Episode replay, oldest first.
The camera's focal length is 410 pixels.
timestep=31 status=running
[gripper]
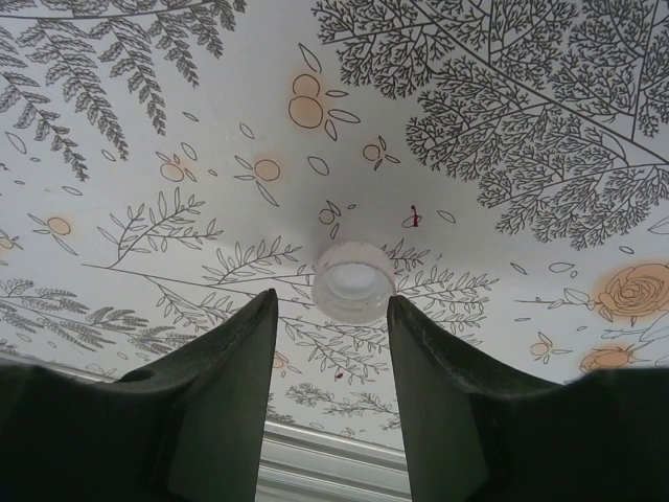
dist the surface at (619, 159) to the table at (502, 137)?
Estimated: 38 mm.

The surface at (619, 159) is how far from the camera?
That's 129 mm.

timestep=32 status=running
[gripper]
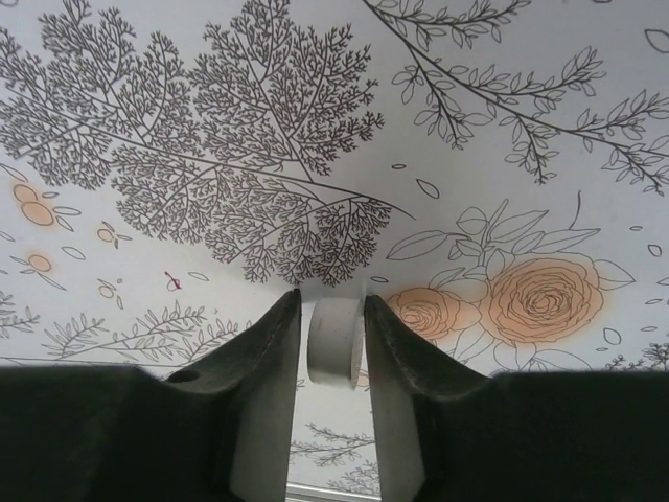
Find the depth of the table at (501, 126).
The camera is 110 mm from the table at (501, 126).

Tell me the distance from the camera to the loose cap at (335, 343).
135 mm from the camera.

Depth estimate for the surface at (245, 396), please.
Its depth is about 60 mm.

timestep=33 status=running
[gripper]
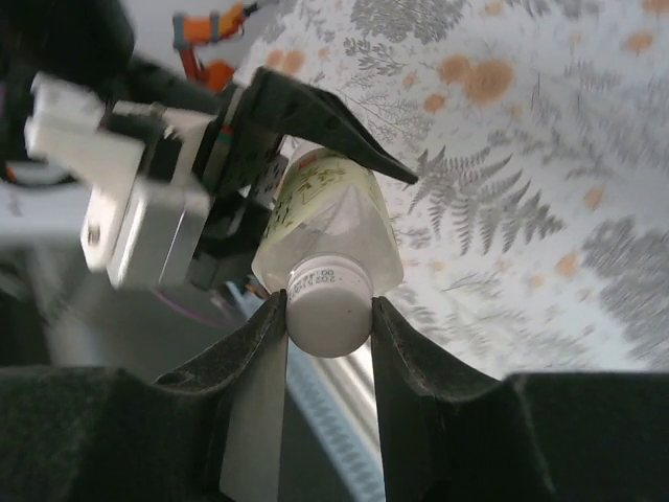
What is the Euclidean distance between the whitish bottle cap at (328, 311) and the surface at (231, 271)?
roughly 95 mm

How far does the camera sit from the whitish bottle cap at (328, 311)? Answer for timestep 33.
134 mm.

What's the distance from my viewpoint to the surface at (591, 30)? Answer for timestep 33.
It's 356 mm away.

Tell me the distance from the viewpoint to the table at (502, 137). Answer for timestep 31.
I'd estimate 128 mm.

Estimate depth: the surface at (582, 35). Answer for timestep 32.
I'd estimate 96 mm.

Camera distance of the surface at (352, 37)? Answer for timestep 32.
Maybe 102 mm.

